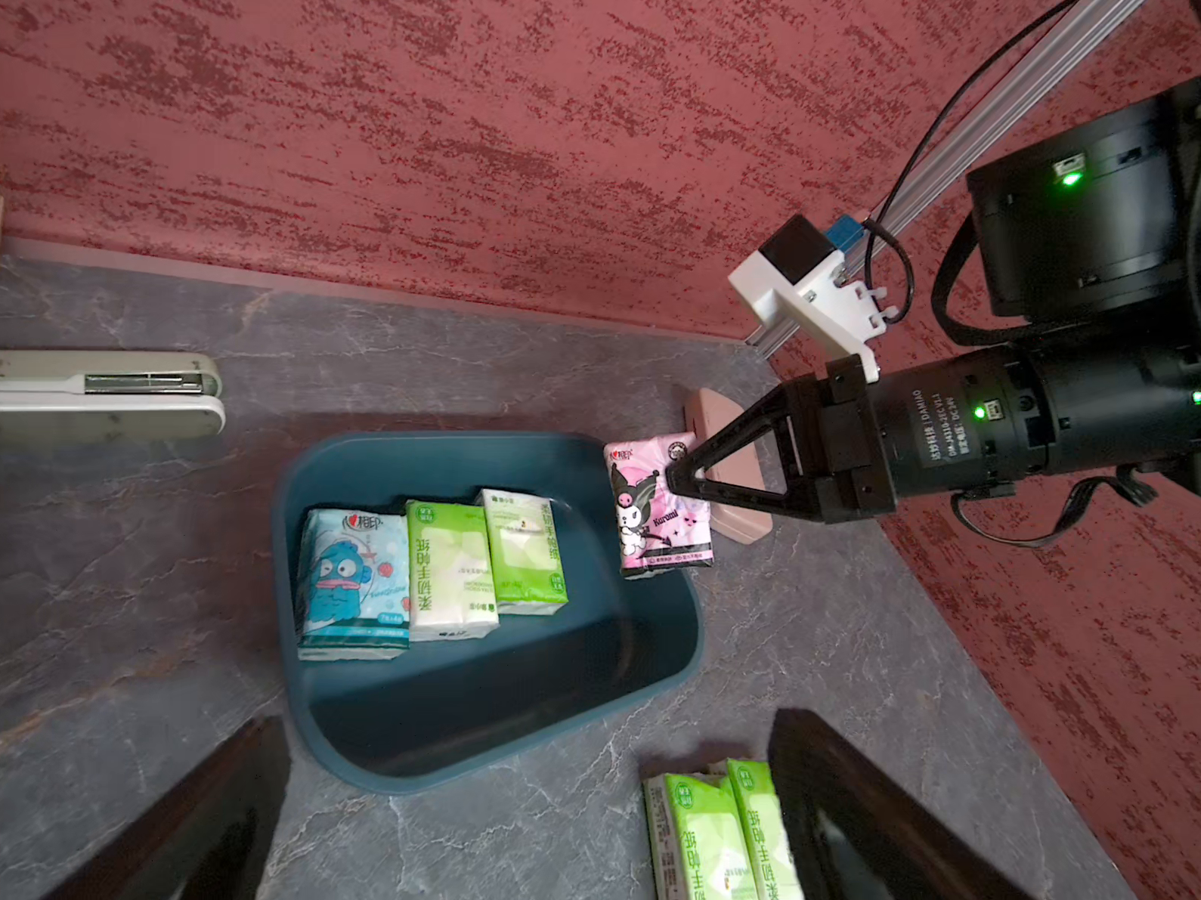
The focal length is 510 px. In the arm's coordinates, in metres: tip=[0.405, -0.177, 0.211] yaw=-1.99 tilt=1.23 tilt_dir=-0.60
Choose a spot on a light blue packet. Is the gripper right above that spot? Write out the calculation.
Light blue packet: pixel (351, 580)
Where the gripper would land: (326, 848)
Offset right in the image ≈ -0.021 m (measured parallel to the ground, though from here the point appears right of the landing spot)
Offset up in the image ≈ 0.100 m
Image right, in the arm's axes = (cos(yaw), sin(yaw)) = (cos(-1.99), sin(-1.99)) = (-0.407, -0.913)
Image up, in the arm's axes = (-sin(yaw), cos(yaw)) = (0.913, -0.407)
Move = offset right × image right + offset up × image up = -0.021 × (-0.407, -0.913) + 0.100 × (0.913, -0.407) = (0.100, -0.022) m
Goal = tip + move = (0.405, -0.177) + (0.100, -0.022) = (0.505, -0.199) m
Length of the move = √(0.100² + (-0.022)²) = 0.102 m
Lined up (within 0.02 m)? 0.102 ≥ 0.02, so no
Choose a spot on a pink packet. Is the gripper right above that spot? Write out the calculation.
Pink packet: pixel (659, 510)
Where the gripper would land: (326, 848)
Offset right in the image ≈ 0.130 m
Offset up in the image ≈ 0.146 m
Image right, in the arm's axes = (cos(yaw), sin(yaw)) = (cos(-1.99), sin(-1.99)) = (-0.407, -0.913)
Image up, in the arm's axes = (-sin(yaw), cos(yaw)) = (0.913, -0.407)
Move = offset right × image right + offset up × image up = 0.130 × (-0.407, -0.913) + 0.146 × (0.913, -0.407) = (0.080, -0.178) m
Goal = tip + move = (0.405, -0.177) + (0.080, -0.178) = (0.485, -0.355) m
Length of the move = √(0.080² + (-0.178)²) = 0.195 m
Lined up (within 0.02 m)? 0.195 ≥ 0.02, so no
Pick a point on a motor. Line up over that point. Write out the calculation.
Motor: pixel (942, 433)
Where the gripper would land: (326, 848)
Offset right in the image ≈ 0.181 m
Offset up in the image ≈ 0.123 m
Image right, in the arm's axes = (cos(yaw), sin(yaw)) = (cos(-1.99), sin(-1.99)) = (-0.407, -0.913)
Image up, in the arm's axes = (-sin(yaw), cos(yaw)) = (0.913, -0.407)
Move = offset right × image right + offset up × image up = 0.181 × (-0.407, -0.913) + 0.123 × (0.913, -0.407) = (0.039, -0.215) m
Goal = tip + move = (0.405, -0.177) + (0.039, -0.215) = (0.444, -0.392) m
Length of the move = √(0.039² + (-0.215)²) = 0.219 m
Lined up before moving (within 0.02 m)? 0.219 ≥ 0.02, so no
